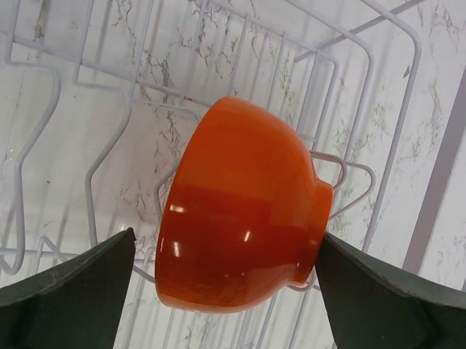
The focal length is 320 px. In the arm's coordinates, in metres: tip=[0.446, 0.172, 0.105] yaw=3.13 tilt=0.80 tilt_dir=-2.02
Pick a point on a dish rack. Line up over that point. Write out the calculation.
Dish rack: pixel (134, 72)
Where the gripper would land: (222, 238)
Error right in the picture ≈ -0.025 m
Error up in the picture ≈ 0.089 m
Picture right, in the arm's axes = (cos(yaw), sin(yaw)) = (cos(3.13), sin(3.13)) = (-1.000, 0.012)
Picture up, in the arm's axes = (-sin(yaw), cos(yaw)) = (-0.012, -1.000)
Move = error right × picture right + error up × picture up = -0.025 × (-1.000, 0.012) + 0.089 × (-0.012, -1.000) = (0.024, -0.089) m
New position = tip + move = (0.446, 0.172) + (0.024, -0.089) = (0.470, 0.083) m
Distance to move = √(0.024² + (-0.089)²) = 0.092 m
Lined up already (within 0.02 m)? 0.092 ≥ 0.02, so no
